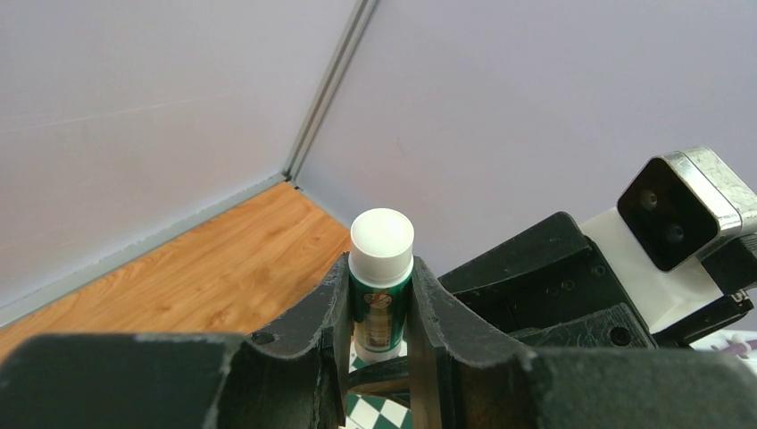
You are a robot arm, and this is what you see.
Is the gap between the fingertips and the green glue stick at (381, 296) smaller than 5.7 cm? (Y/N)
Y.
